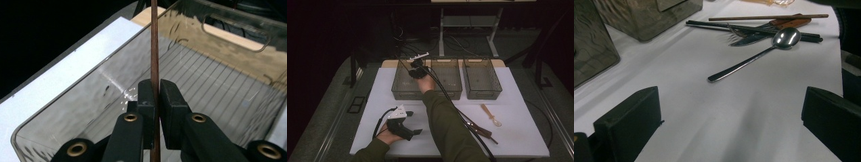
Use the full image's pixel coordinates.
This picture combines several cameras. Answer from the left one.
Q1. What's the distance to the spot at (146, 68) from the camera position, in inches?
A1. 9.7

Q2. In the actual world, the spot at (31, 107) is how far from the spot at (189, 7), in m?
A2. 0.279

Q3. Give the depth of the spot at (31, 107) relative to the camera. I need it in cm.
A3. 24.0

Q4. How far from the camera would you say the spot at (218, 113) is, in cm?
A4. 20.0

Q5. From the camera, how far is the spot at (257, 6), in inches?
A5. 49.5

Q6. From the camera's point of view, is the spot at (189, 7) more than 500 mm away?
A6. No

